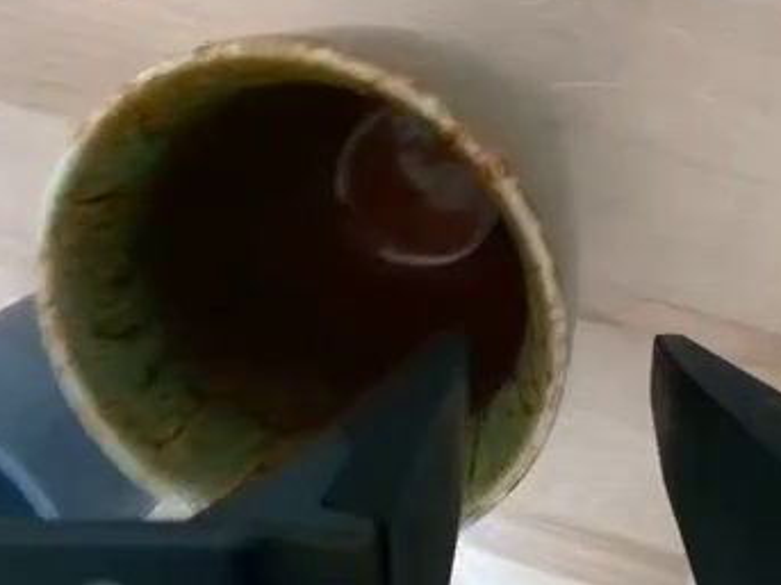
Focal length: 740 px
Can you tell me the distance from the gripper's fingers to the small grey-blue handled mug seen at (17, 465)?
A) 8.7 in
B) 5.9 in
B) 5.9 in
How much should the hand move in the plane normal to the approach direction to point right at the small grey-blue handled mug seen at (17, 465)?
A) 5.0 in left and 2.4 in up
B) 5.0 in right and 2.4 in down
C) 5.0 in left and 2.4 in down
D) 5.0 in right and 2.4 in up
C) 5.0 in left and 2.4 in down
